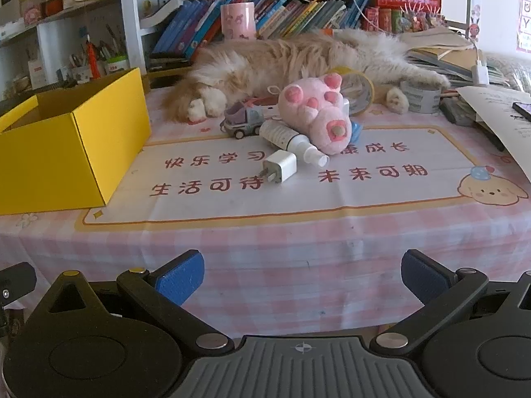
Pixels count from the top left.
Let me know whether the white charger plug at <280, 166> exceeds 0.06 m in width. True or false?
false
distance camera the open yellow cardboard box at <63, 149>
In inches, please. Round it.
That's 10 in.
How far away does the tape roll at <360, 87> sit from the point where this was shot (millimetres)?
It's 488 mm away.
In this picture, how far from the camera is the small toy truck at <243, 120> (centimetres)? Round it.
It's 43 cm away.
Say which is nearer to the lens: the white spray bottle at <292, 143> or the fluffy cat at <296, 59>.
Should be the white spray bottle.
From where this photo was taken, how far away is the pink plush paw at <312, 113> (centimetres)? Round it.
The pink plush paw at <312, 113> sits about 36 cm away.
